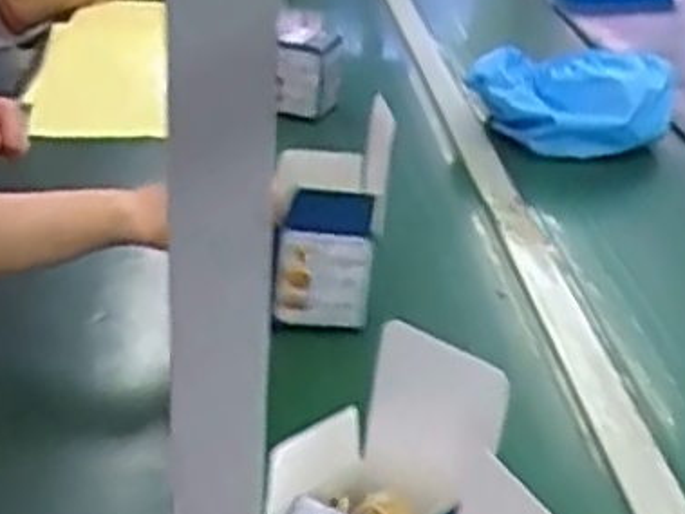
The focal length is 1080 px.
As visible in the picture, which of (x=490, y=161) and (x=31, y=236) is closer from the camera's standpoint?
(x=31, y=236)

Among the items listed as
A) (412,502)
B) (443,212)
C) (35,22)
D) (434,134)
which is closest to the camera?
(412,502)

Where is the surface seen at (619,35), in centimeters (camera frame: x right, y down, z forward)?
(51.7, -41.4, 206.8)

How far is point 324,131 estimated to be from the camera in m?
1.45

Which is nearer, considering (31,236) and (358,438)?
(358,438)

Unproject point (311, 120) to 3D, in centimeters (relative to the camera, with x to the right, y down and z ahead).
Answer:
(-4.0, -17.8, 141.7)

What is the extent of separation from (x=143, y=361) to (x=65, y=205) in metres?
0.19

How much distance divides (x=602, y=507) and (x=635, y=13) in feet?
4.93

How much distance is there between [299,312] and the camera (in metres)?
0.91

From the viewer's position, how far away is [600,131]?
1.30m

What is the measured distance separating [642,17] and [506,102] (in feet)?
2.87

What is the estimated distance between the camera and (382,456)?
1.987ft

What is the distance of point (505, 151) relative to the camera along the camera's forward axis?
1.35m

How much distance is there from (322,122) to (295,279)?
58.1 centimetres

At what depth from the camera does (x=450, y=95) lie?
1.51m

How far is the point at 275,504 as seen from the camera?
0.57 meters

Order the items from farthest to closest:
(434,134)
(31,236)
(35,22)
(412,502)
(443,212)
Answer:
(35,22) → (434,134) → (443,212) → (31,236) → (412,502)

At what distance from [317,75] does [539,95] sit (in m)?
0.28

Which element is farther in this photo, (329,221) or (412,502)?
(329,221)

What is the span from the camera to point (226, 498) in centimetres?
49.1

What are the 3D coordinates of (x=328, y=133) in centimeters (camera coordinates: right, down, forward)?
(-2.0, -16.6, 145.8)

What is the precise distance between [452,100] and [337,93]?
175 millimetres

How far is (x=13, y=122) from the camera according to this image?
110.0 centimetres
